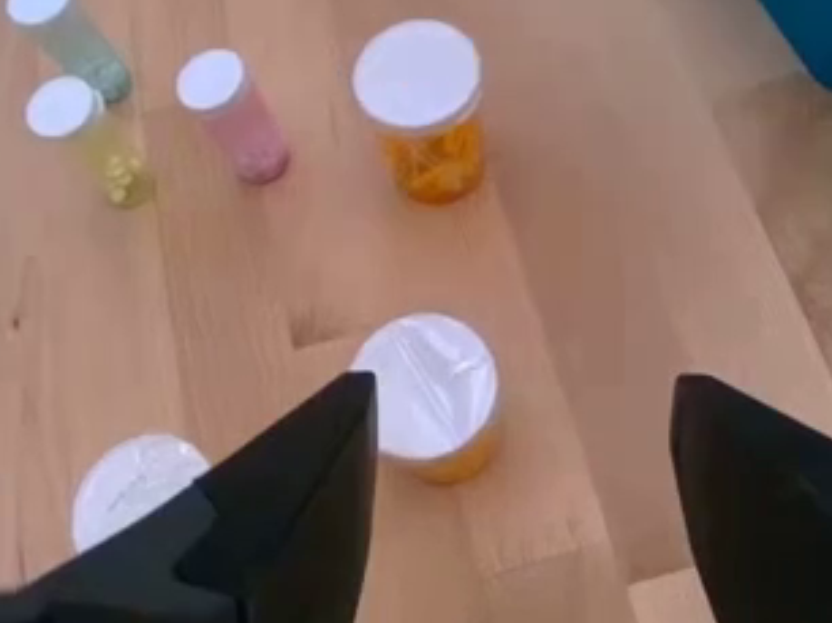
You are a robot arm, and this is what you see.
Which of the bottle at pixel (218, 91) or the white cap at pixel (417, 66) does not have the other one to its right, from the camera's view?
the white cap

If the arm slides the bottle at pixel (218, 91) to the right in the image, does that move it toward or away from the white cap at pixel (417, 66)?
toward

